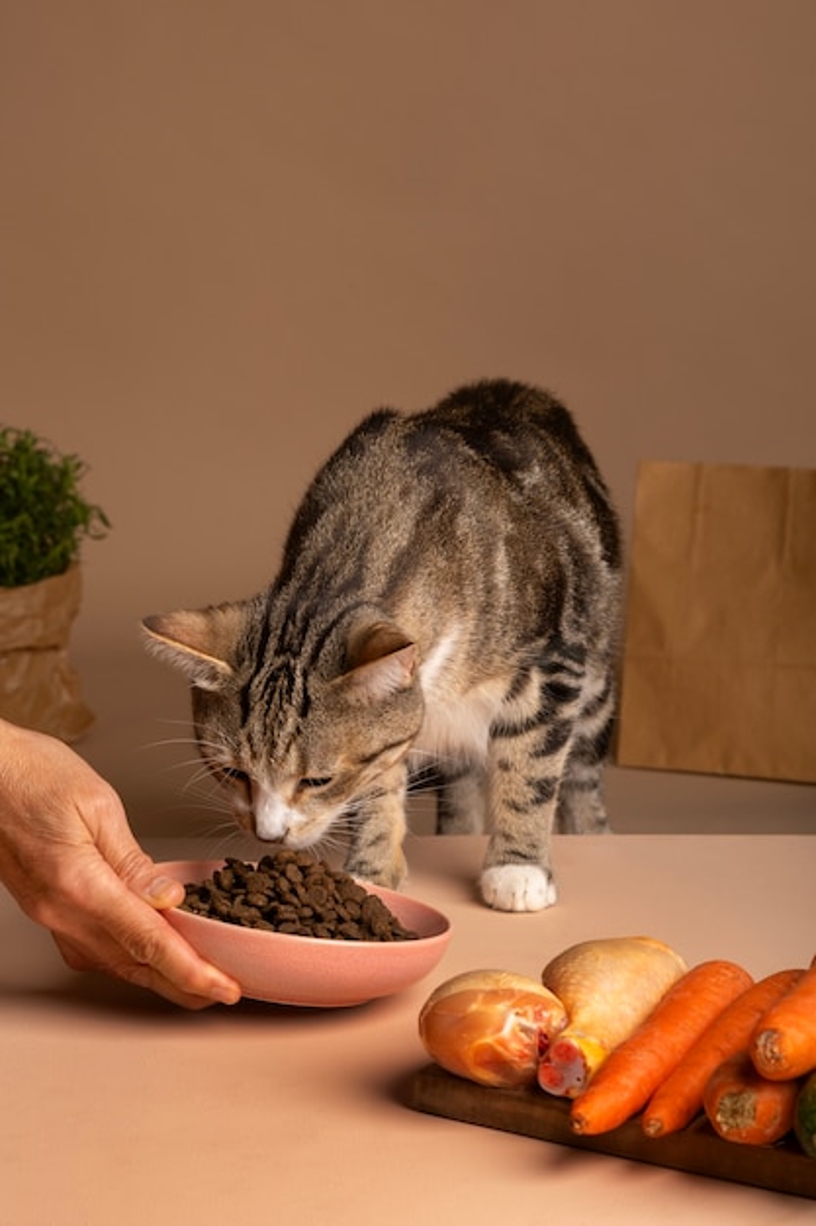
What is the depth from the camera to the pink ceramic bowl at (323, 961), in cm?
117.3
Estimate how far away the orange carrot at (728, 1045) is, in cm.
105.2
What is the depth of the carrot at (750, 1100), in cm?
101.0
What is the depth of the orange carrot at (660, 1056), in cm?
106.2
